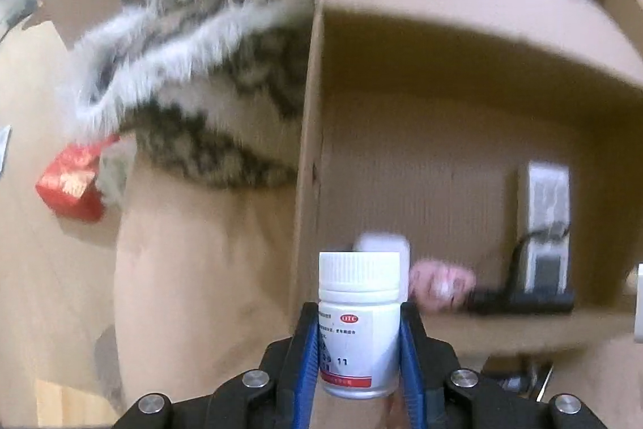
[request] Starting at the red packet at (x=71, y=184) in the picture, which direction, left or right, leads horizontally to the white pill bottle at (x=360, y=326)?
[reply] Right
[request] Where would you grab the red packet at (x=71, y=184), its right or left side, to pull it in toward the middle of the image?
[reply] Right
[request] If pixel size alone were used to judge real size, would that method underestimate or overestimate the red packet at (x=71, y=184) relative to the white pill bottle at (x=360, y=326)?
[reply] Underestimate
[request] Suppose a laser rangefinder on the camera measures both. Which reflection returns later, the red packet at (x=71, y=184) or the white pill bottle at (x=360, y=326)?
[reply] The red packet
